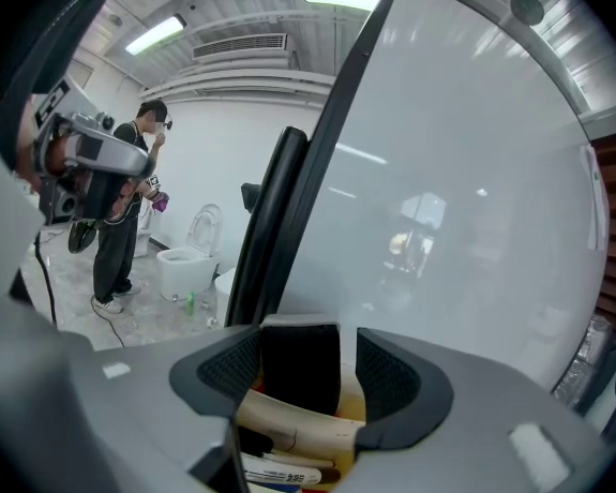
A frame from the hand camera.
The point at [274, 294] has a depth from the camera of 12.6 cm.
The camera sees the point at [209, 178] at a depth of 196.4 cm.
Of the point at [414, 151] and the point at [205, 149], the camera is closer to the point at [414, 151].
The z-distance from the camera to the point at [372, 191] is 11.2 cm.
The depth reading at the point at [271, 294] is 12.6 cm.
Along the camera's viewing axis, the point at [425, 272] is 11.2 cm out.
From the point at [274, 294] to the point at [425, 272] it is 12.4 cm.
